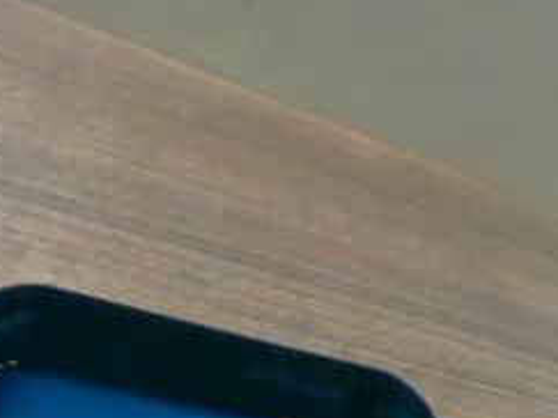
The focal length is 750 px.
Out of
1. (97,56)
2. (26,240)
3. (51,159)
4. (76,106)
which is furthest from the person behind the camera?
(97,56)

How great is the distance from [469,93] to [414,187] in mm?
97

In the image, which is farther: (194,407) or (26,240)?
(26,240)

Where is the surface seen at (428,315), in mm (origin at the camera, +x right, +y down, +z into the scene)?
(91, 65, 450)

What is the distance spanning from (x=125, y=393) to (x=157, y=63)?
340mm

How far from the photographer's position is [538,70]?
1.936 ft

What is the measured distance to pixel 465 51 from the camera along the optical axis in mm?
587

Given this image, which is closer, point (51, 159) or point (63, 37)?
point (51, 159)

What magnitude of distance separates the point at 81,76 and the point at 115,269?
0.201 m

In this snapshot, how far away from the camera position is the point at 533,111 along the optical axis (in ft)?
2.006

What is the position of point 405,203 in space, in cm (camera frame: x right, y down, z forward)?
(9.6, -0.5, 55.8)

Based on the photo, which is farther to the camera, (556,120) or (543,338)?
(556,120)

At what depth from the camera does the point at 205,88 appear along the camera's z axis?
0.588 m

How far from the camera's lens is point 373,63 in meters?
0.600

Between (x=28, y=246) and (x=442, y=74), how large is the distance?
1.196 ft

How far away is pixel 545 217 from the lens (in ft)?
2.092

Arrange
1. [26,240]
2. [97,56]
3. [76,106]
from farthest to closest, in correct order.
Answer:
[97,56] > [76,106] > [26,240]

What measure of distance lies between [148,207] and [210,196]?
4.8 cm

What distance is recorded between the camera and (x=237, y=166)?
510 millimetres

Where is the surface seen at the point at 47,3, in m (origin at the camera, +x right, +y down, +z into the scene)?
(-0.179, -0.160, 0.595)

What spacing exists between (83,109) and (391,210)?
22.2cm

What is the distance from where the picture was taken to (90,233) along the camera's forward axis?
398 millimetres

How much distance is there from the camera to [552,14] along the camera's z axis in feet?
1.850
